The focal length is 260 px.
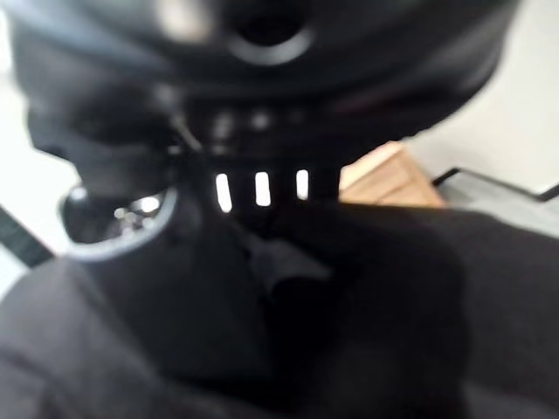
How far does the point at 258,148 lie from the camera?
0.07 metres

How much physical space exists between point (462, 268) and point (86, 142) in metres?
0.10

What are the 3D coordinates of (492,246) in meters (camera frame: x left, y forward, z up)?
(-0.064, 0.080, -0.009)

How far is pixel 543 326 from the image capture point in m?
0.06

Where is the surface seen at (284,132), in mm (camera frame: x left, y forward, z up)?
(-1, 68, 22)

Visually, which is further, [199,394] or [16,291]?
[16,291]

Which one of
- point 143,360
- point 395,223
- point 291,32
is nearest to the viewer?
point 291,32

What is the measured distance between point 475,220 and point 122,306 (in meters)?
0.11

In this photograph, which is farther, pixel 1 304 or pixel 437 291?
pixel 1 304

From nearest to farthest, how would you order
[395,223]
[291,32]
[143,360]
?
1. [291,32]
2. [143,360]
3. [395,223]

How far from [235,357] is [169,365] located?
1.7cm

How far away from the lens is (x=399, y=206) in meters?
0.10

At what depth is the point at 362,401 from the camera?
6.3 cm

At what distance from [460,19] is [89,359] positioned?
114 millimetres

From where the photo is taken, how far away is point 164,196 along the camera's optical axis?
6.5cm

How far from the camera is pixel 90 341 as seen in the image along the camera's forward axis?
0.07m

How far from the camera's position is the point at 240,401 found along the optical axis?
71 mm

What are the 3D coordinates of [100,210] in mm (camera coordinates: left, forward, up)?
(47, 70, 2)

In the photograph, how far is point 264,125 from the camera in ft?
0.21

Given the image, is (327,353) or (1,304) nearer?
(327,353)

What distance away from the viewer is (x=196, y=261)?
6.4 centimetres

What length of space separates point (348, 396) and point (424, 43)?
0.256 ft

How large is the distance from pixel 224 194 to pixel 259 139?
0.05 meters
